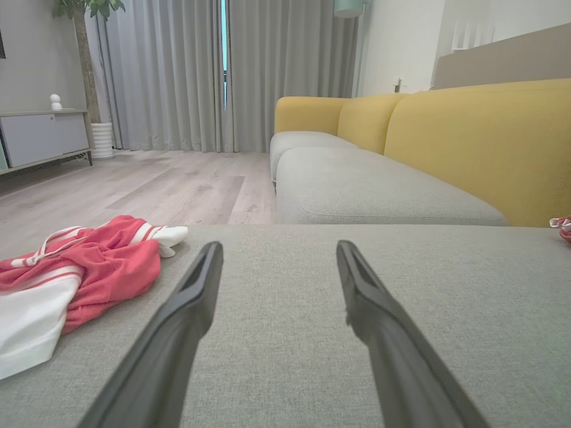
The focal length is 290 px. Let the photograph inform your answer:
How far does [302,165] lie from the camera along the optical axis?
116.9 centimetres

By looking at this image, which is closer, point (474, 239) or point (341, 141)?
point (474, 239)

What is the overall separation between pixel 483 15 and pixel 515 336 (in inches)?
82.20

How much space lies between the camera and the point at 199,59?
339.2 centimetres

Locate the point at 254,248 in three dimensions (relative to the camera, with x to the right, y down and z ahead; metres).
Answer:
(-0.044, 0.049, 0.404)

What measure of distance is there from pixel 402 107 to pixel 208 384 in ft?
5.393

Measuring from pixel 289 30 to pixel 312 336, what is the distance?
3.818 metres

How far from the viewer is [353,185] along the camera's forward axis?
84.2 cm

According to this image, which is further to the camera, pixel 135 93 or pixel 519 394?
pixel 135 93

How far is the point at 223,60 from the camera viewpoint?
11.298ft

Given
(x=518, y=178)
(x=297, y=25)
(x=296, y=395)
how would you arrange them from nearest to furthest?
(x=296, y=395), (x=518, y=178), (x=297, y=25)

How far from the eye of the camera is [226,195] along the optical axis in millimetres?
1948

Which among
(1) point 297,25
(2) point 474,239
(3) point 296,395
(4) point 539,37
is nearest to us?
(3) point 296,395

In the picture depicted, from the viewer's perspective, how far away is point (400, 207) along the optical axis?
0.729 meters

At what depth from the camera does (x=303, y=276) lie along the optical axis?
1.097 feet

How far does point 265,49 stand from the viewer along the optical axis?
11.219ft

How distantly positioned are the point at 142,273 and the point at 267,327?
0.460 ft

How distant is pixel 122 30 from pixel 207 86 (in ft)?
3.599

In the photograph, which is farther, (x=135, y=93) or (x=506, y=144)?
(x=135, y=93)

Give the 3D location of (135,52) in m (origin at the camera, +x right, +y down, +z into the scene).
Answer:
(-1.728, -1.863, 3.330)

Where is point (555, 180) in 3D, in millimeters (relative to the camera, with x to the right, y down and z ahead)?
(639, -80, 686)

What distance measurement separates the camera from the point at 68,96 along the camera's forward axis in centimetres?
277.5

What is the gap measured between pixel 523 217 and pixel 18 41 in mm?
3372
